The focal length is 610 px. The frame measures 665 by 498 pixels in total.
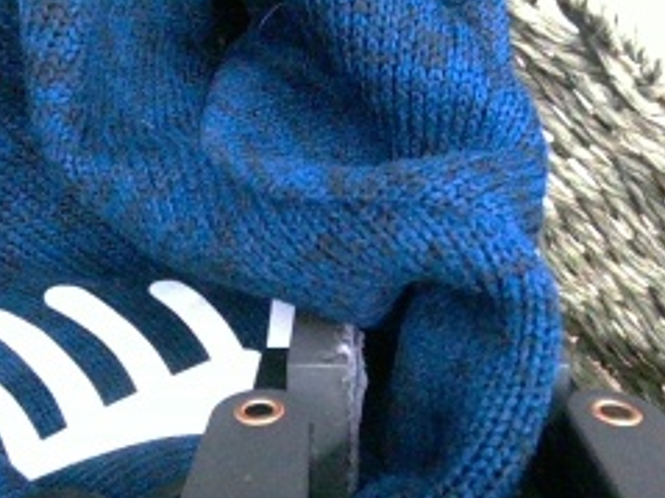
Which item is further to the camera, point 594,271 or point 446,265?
point 594,271

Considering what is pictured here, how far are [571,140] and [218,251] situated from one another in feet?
0.260

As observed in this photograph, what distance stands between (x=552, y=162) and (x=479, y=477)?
0.087m

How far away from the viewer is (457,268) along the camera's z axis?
0.073 m

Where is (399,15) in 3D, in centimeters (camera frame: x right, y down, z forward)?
(0.9, -2.9, 7.7)

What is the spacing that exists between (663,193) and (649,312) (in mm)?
48

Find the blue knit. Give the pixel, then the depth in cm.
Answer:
(413, 457), 7.7 cm

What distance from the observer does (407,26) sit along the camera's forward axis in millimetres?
77

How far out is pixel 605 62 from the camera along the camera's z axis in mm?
98

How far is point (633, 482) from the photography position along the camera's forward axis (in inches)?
2.29

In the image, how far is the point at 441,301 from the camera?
79 millimetres

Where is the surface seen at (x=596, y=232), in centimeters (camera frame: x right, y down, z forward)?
(6.3, -0.4, 14.2)

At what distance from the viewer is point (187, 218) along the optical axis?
84 millimetres

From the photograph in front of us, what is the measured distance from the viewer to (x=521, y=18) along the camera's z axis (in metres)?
0.108

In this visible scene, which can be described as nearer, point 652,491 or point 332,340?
point 652,491

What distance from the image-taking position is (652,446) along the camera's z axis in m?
0.064

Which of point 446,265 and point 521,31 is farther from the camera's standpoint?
point 521,31

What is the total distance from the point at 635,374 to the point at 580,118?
100mm
